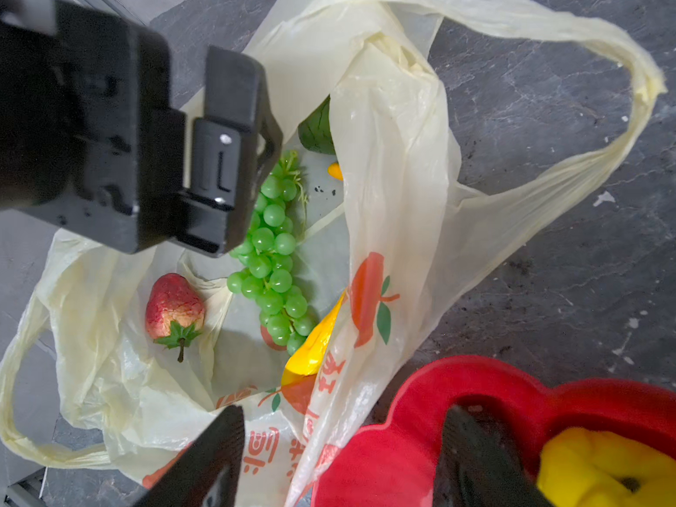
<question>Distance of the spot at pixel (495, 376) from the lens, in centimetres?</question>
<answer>Roughly 15.4 centimetres</answer>
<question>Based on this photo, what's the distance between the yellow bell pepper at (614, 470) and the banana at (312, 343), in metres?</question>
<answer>Roughly 0.176 metres</answer>
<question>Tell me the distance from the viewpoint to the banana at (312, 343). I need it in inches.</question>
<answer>Roughly 9.0 inches</answer>
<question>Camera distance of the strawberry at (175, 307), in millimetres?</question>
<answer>Roughly 289 millimetres</answer>
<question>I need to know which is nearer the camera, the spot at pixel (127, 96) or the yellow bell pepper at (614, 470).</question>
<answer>The spot at pixel (127, 96)</answer>
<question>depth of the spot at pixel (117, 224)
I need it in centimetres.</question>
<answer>Roughly 9.7 centimetres</answer>
